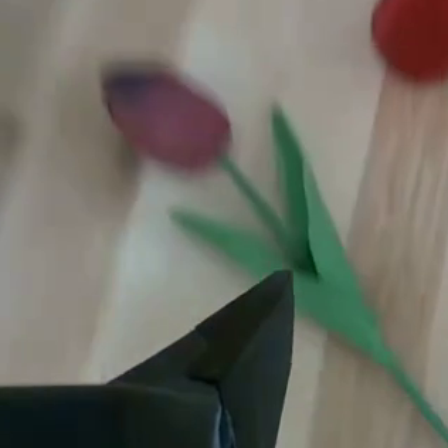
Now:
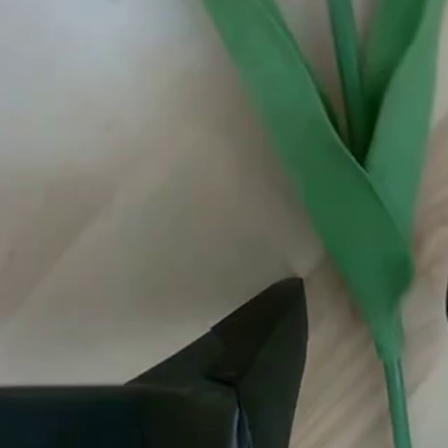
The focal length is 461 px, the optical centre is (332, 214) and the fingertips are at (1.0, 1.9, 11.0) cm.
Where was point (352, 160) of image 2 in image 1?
[305, 271]
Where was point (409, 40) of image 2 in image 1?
[305, 207]
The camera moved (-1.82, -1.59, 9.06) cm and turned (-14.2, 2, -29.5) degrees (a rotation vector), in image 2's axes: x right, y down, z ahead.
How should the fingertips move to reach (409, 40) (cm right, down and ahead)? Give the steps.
Match in image 1: (305, 207)
Lens distortion: small
Corrected for the turn = (305, 207) rotated by (14.2, -2, 29.5) degrees = (325, 78)
Disparity in x = 325 - 409 = -84 px
Pixels from centre = 325 - 332 = -7 px
Depth = (focal length * move right - pixels from centre * move ahead) / disparity = (461 * (-1.82) - (-7) * 9.06) / (-84) = (-839.02 - (-63.42)) / (-84) = -775.6 / (-84) = 9.2 cm
Right of the camera = (x - centre x) * depth / focal length = (409 - 332) * 9.2 / 461 = 1.5 cm
Down from the camera = (y - centre y) * depth / focal length = (40 - 214) * 9.2 / 461 = -3.5 cm
Offset = (right, down, depth) - fingertips = (1.5, -3.5, 9.2) - (1.0, 1.9, 11.0) = (0.5, -5.4, -1.8) cm
Would closing now pinch that exact spot? no
